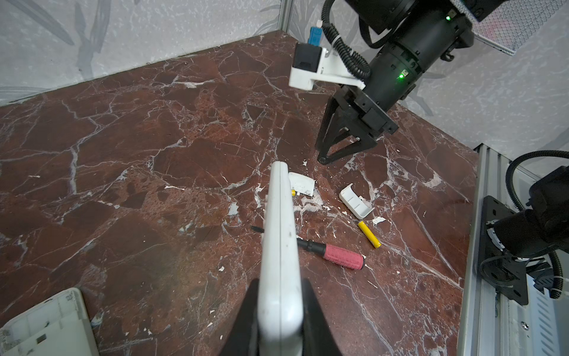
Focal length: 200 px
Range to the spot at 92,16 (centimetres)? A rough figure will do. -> 36cm.
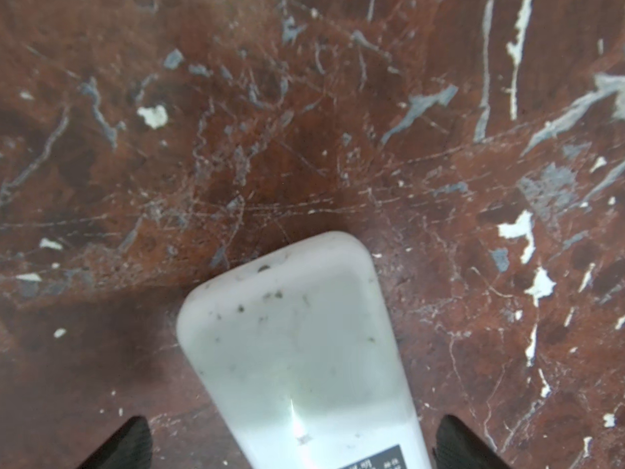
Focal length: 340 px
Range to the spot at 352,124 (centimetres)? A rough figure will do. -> 9cm.
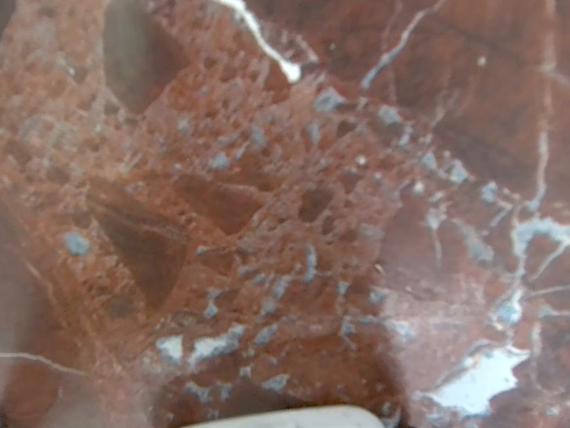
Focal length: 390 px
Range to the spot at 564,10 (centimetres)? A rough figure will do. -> 8cm.
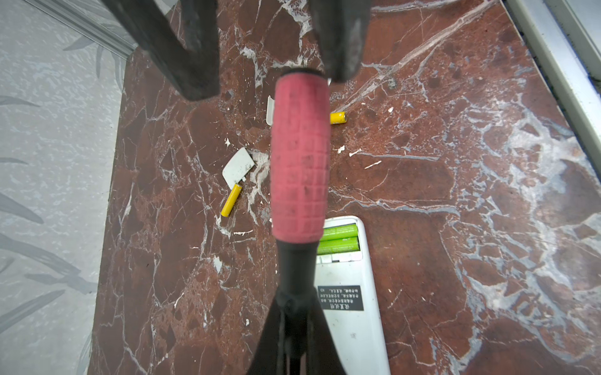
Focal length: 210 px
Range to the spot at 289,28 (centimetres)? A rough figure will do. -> 28cm.
